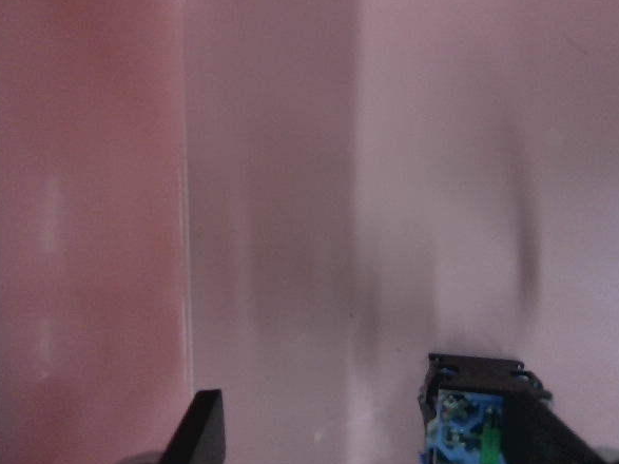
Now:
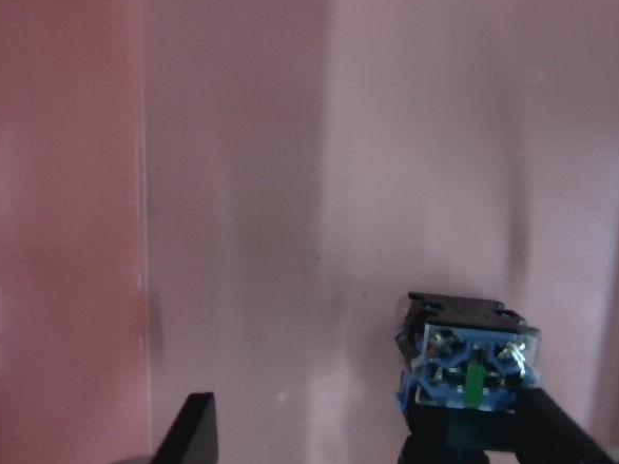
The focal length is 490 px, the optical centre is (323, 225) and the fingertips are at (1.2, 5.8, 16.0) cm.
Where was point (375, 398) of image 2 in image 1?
[400, 455]
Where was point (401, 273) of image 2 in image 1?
[424, 332]
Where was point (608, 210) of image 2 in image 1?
out of view
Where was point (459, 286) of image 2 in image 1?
[479, 346]
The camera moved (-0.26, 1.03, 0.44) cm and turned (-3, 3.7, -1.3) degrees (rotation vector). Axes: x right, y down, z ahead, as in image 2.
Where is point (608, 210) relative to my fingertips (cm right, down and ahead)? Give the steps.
Same point in image 1: out of view, so can't triangulate
Depth by eye ≈ 15.7 cm
Right of the camera = (x - centre x) * depth / focal length = (608 - 323) * 15.7 / 490 = 9.1 cm
Down from the camera = (y - centre y) * depth / focal length = (210 - 225) * 15.7 / 490 = -0.5 cm
Offset = (right, down, depth) - fingertips = (9.1, -0.5, 15.7) - (1.2, 5.8, 16.0) = (7.9, -6.3, -0.3) cm
Between the fingers? no
